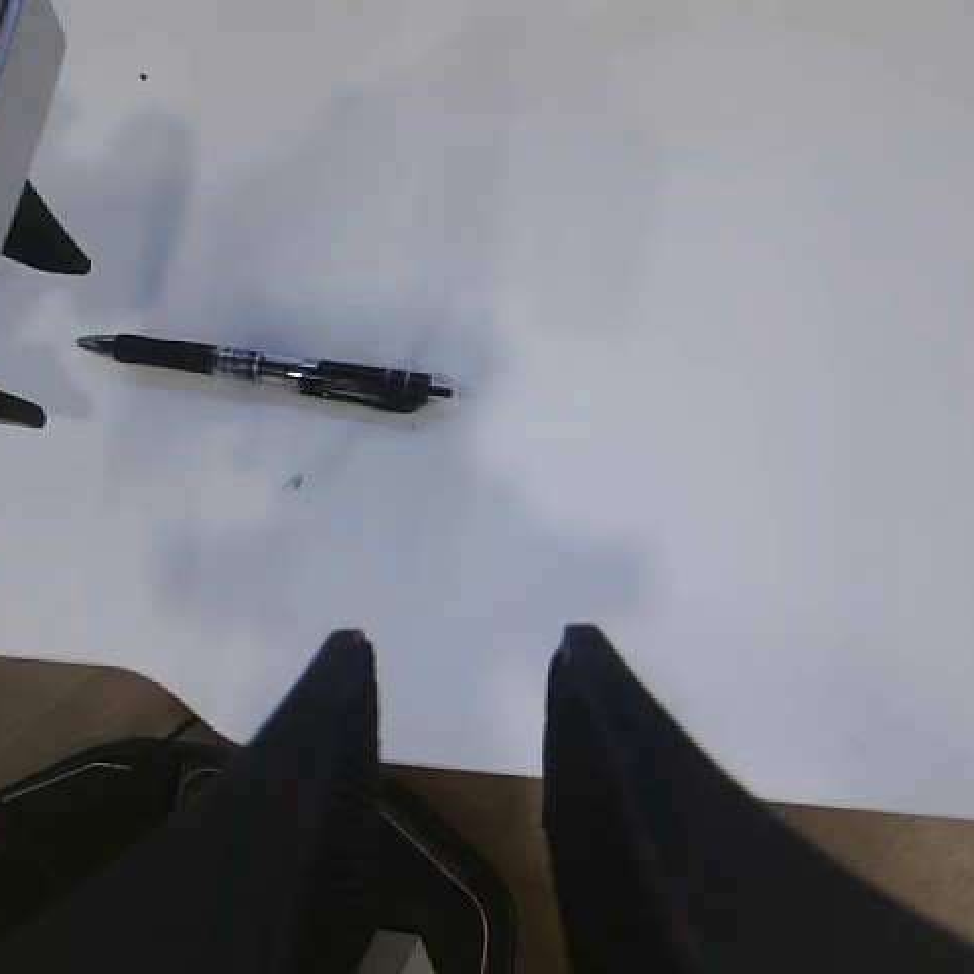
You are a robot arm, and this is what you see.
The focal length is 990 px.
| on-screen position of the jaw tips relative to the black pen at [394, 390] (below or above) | Below. |
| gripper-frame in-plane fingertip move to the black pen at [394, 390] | Left by 1.8 centimeters and down by 6.2 centimeters. |
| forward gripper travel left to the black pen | 24.9 centimeters. |
